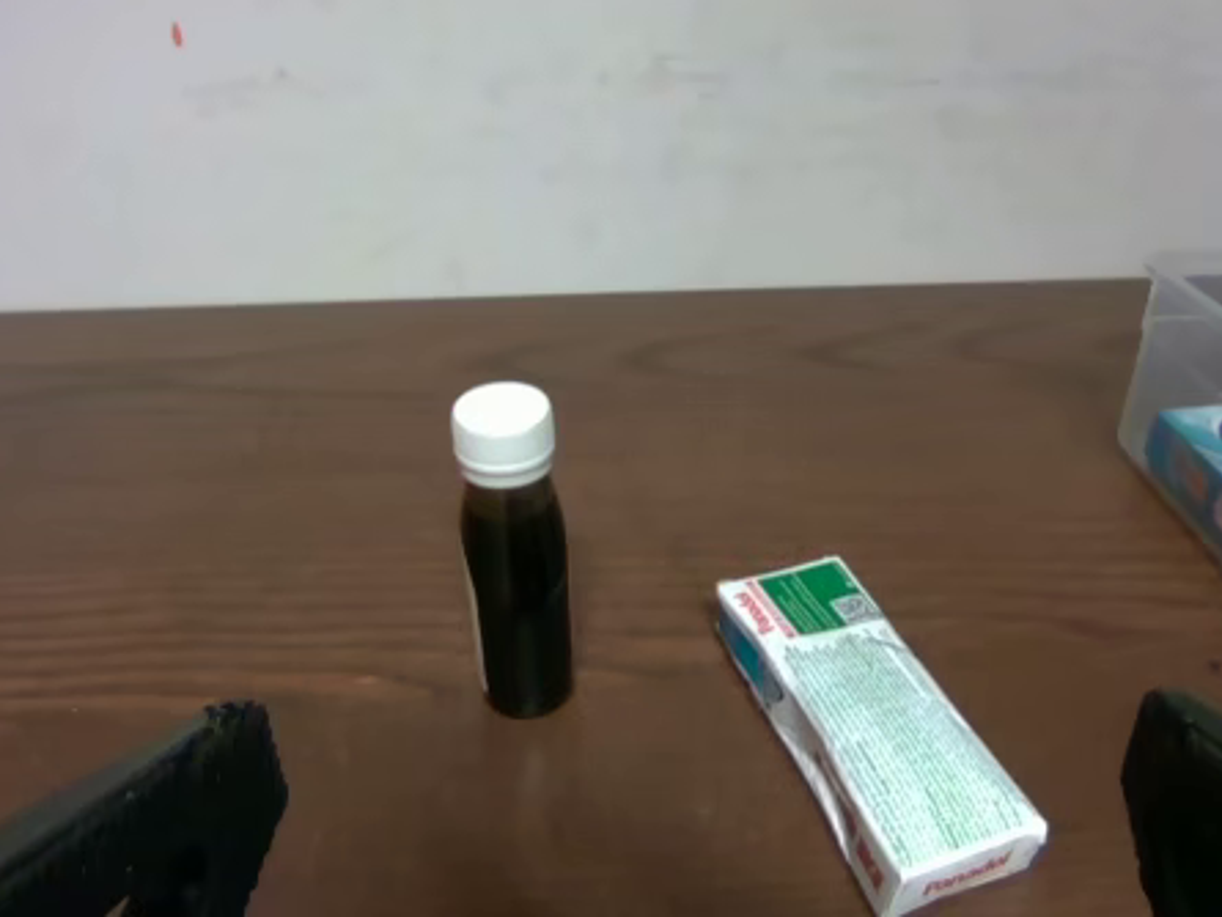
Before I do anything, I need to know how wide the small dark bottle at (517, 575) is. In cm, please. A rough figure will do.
3 centimetres.
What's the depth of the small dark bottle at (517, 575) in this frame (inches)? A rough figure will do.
11 inches.
